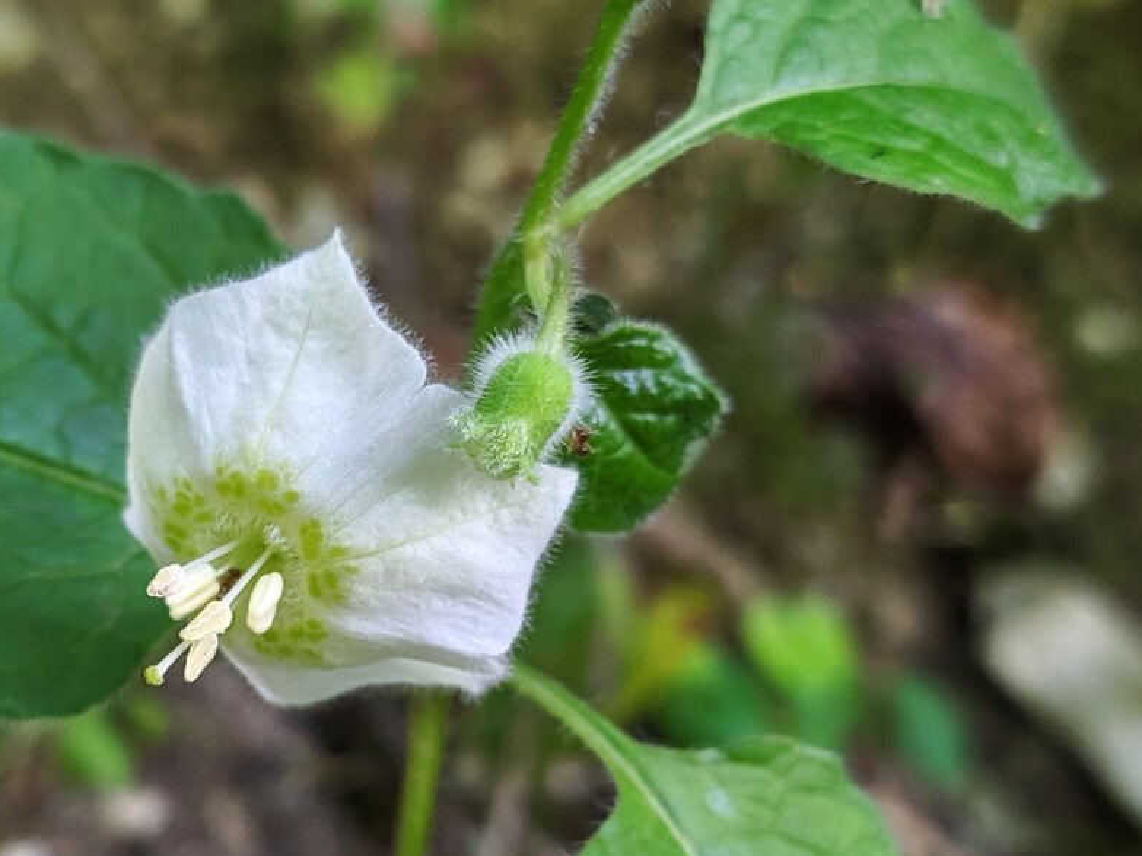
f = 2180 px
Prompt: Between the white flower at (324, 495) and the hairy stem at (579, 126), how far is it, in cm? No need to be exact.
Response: My estimate is 3 cm.

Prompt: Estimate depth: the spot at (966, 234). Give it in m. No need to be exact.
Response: Roughly 0.33 m from the viewpoint.

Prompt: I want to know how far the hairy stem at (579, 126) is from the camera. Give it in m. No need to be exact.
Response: Estimated at 0.14 m.

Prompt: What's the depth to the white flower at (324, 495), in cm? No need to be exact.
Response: Its depth is about 14 cm.

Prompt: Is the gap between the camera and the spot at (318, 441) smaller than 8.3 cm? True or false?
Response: false

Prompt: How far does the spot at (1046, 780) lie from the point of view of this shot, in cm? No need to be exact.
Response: I'd say 30 cm.

